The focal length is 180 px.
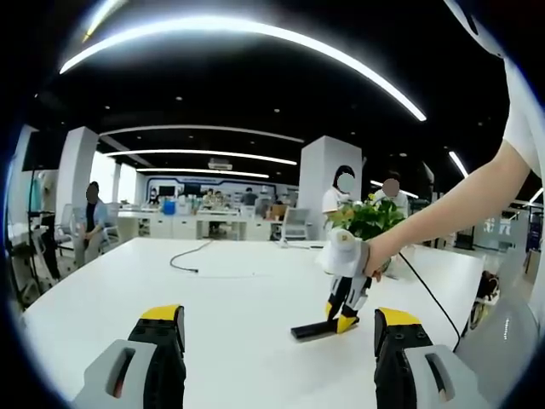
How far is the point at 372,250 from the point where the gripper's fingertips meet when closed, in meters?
0.216

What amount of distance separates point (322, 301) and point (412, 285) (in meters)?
0.375

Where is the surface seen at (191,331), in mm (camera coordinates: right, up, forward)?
(-175, -212, 268)

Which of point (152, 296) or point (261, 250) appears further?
point (261, 250)

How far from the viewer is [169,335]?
0.204 feet

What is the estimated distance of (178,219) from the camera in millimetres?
2314

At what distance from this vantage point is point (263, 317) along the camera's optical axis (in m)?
0.359

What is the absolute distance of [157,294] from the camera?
0.362m

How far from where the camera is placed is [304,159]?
12.500 feet

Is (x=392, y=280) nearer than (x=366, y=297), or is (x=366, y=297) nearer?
(x=366, y=297)

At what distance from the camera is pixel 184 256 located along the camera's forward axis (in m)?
0.717

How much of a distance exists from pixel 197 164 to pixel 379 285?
5402mm

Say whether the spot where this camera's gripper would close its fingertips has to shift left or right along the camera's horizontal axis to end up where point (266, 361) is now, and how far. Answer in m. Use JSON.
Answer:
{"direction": "left", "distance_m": 0.023}

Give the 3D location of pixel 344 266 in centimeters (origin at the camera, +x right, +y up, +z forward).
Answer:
(10.1, -7.3, 27.2)

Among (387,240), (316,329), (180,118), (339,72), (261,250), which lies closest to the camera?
(387,240)

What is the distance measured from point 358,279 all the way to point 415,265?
0.743m

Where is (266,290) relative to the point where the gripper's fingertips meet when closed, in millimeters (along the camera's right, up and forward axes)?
(-41, -151, 369)

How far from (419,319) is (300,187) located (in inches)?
145.10

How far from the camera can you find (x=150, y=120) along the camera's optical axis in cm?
233.7

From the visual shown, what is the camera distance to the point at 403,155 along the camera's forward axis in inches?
127.32

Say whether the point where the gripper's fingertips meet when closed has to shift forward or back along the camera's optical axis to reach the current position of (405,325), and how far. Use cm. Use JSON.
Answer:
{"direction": "back", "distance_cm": 5.4}

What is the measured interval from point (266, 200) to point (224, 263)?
2.792 metres

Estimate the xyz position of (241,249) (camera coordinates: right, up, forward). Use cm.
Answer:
(-22.1, -15.3, 95.9)

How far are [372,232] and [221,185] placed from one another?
4682 mm

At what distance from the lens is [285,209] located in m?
2.989

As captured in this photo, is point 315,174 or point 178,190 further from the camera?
point 178,190

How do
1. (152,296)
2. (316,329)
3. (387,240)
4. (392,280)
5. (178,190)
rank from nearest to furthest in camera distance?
(387,240), (316,329), (152,296), (392,280), (178,190)
